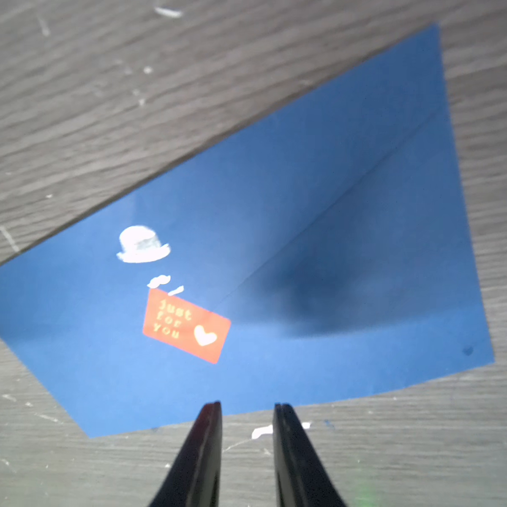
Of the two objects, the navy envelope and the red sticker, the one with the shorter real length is the red sticker.
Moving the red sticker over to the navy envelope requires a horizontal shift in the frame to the right.
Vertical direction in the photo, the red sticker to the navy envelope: up.
